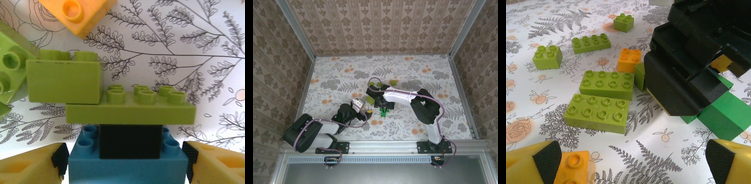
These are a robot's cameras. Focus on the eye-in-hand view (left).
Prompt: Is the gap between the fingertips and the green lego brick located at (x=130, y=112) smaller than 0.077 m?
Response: Yes.

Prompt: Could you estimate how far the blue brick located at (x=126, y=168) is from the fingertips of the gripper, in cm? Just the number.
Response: 2.1

